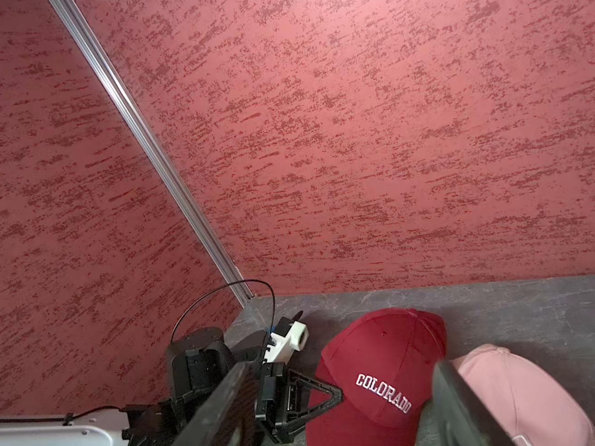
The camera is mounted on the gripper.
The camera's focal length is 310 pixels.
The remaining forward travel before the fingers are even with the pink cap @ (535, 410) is 6 inches.
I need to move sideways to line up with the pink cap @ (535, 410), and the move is 9 inches right.
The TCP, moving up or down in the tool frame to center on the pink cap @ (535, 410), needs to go 11 inches down.
